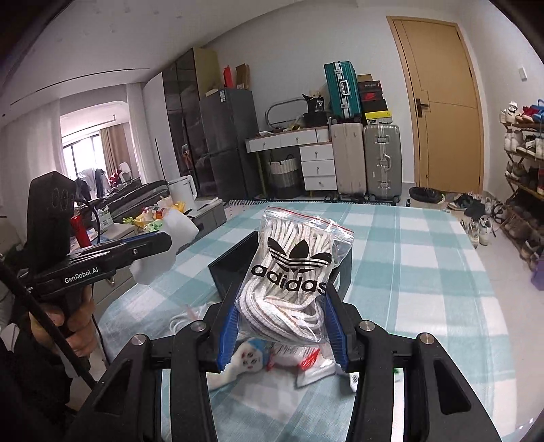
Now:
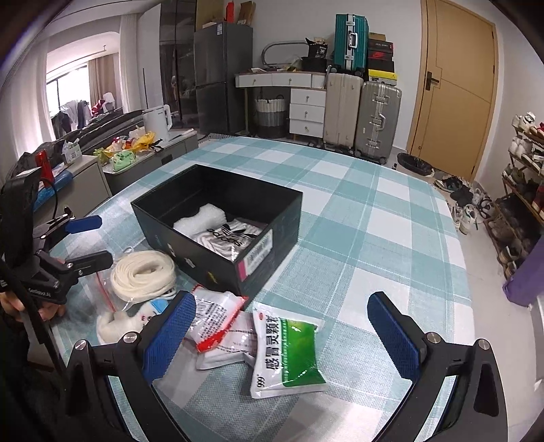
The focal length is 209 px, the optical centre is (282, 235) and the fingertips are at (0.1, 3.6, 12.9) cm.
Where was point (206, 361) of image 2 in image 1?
[306, 377]
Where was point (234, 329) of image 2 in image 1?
[321, 353]
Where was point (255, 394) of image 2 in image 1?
[353, 388]
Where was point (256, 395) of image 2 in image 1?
[355, 388]
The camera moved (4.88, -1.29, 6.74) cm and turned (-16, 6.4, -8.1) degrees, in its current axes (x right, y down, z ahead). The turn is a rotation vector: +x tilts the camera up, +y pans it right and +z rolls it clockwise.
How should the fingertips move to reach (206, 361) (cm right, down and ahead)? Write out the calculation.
Match in image 1: (306, 377)
Lens distortion: too large to triangulate
Estimated depth ≈ 13.8 cm
Right of the camera ≈ -6.1 cm
Down from the camera ≈ 10.1 cm
From the fingertips = (right, down, depth) − fingertips = (-6.1, 10.1, 13.8) − (0.1, 3.6, 12.9) = (-6.2, 6.5, 0.9) cm
Is that point where the fingertips would close? no
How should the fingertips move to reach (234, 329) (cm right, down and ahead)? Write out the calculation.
Match in image 1: (321, 353)
Lens distortion: too large to triangulate
Estimated depth ≈ 16.7 cm
Right of the camera ≈ -4.2 cm
Down from the camera ≈ 8.2 cm
From the fingertips = (right, down, depth) − fingertips = (-4.2, 8.2, 16.7) − (0.1, 3.6, 12.9) = (-4.3, 4.6, 3.8) cm
Is that point where the fingertips would close? no
